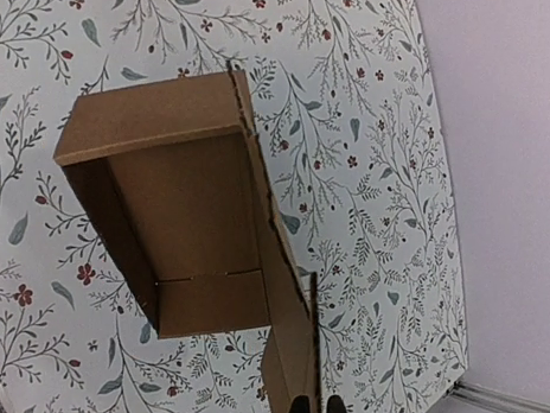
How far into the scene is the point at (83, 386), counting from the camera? The point at (83, 386) sits about 33.7 cm away.
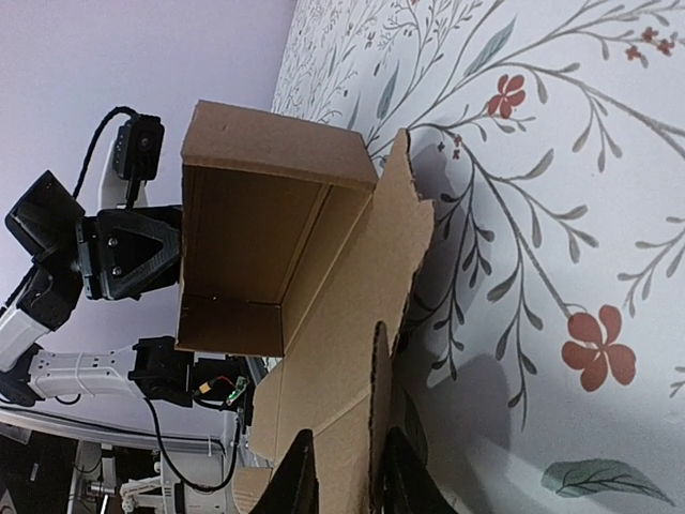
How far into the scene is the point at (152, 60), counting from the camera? The point at (152, 60) sits about 59.2 cm away.
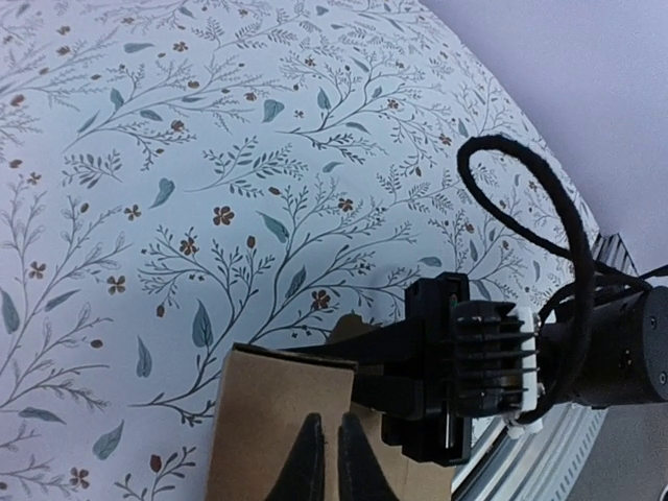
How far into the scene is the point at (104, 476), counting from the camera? The point at (104, 476) sits about 15.9 cm away.
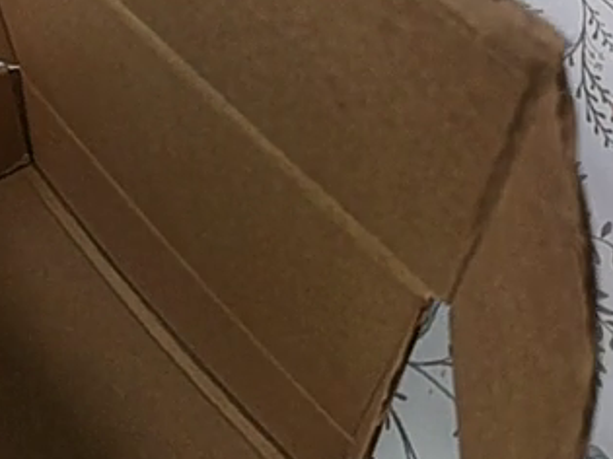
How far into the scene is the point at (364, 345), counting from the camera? The point at (364, 345) sits about 12.5 cm away.
